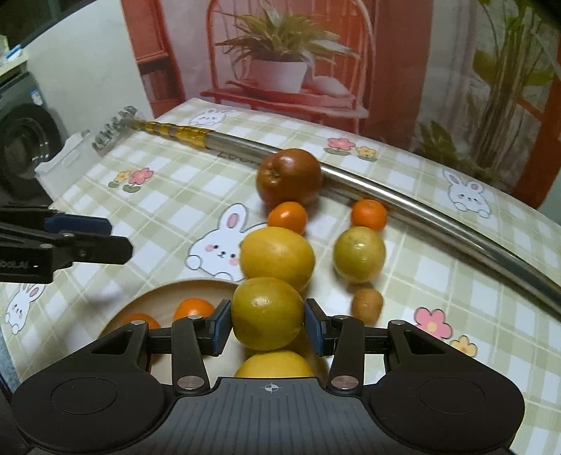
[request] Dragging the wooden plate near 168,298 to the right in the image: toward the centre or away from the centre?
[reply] Toward the centre
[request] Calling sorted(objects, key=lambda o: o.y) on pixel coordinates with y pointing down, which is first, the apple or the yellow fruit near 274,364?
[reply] The apple
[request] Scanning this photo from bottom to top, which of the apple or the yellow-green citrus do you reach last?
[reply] The apple
